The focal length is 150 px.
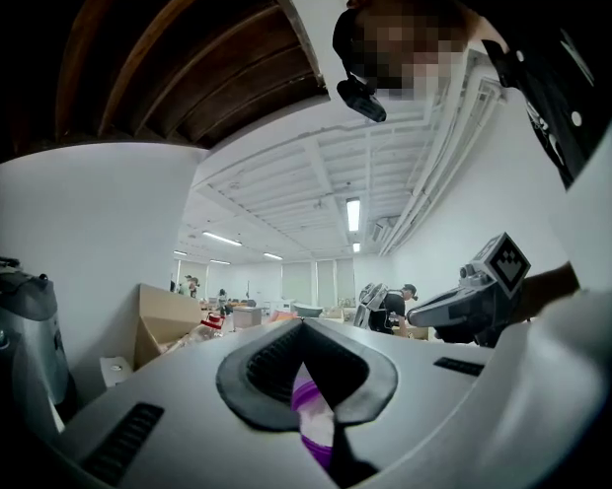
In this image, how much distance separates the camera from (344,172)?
185.4 centimetres

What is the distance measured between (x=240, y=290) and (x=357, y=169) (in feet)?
16.957

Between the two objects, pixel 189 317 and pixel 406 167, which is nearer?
pixel 189 317

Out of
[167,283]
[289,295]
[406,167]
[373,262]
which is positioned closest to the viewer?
[167,283]

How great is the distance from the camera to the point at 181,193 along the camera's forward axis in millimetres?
1062

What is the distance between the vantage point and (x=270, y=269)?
519.4cm

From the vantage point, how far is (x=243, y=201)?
8.081 feet

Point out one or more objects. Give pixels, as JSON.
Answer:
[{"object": "tub", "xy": [311, 408]}]

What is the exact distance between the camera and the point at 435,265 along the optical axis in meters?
2.107

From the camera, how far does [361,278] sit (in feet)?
15.048

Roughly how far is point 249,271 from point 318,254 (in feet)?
8.456

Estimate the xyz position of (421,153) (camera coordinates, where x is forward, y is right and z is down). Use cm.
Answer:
(127.2, 129.2, -101.6)

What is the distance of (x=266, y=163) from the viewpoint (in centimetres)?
165.9

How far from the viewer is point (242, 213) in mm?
2663

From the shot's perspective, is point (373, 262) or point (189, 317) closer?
point (189, 317)

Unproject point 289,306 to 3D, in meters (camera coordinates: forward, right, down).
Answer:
(5.874, -0.668, 2.563)

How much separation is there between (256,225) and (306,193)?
4.560ft

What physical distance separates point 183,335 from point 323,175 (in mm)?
2052
